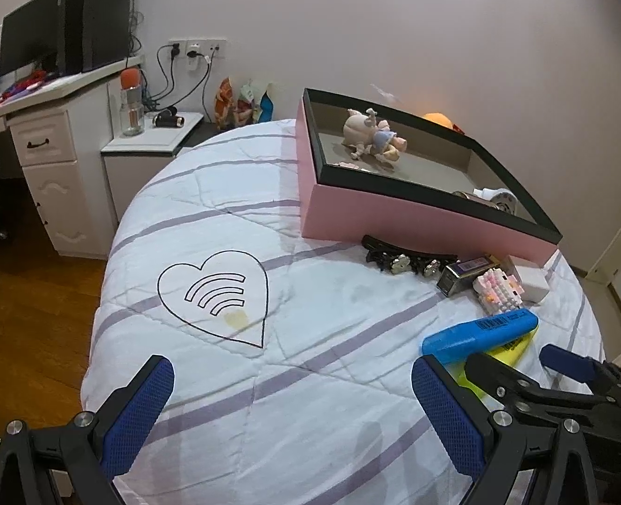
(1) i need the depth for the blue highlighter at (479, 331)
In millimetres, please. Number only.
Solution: 151
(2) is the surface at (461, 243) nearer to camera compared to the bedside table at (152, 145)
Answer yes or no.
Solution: yes
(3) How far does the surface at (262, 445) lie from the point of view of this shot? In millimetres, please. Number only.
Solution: 102
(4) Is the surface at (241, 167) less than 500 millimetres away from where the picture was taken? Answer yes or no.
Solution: yes
